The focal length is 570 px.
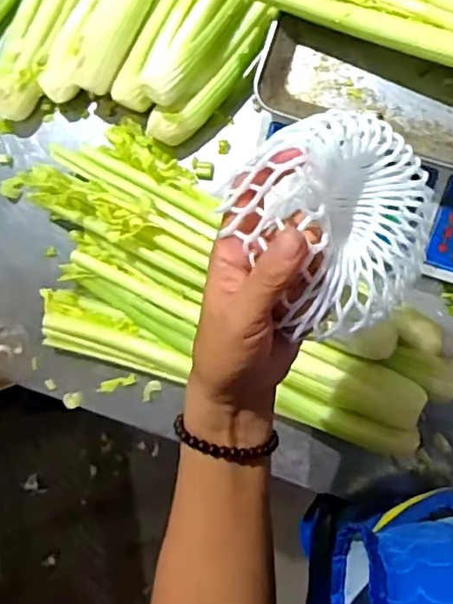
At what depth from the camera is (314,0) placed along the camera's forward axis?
427 mm

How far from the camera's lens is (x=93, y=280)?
59.9 centimetres

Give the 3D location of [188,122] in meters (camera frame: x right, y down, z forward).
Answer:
(-0.035, -0.184, 0.566)

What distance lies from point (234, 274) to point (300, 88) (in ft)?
0.757

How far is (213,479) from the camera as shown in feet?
1.192

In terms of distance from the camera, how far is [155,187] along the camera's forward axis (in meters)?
0.557

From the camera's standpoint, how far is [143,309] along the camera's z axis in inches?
23.29

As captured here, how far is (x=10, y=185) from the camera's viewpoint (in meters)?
0.632

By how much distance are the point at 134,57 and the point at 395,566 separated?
49.0cm

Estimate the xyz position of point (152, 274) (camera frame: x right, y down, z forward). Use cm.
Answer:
(-6.8, -3.2, 58.5)

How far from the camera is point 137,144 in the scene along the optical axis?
1.930 ft

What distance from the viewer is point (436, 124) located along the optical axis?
0.444 m

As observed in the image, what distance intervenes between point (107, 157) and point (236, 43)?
17.3 centimetres

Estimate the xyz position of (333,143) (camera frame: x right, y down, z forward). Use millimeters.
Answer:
(59, -87, 295)

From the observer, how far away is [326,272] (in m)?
0.308

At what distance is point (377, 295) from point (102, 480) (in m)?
1.228

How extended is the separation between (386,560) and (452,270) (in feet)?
0.951
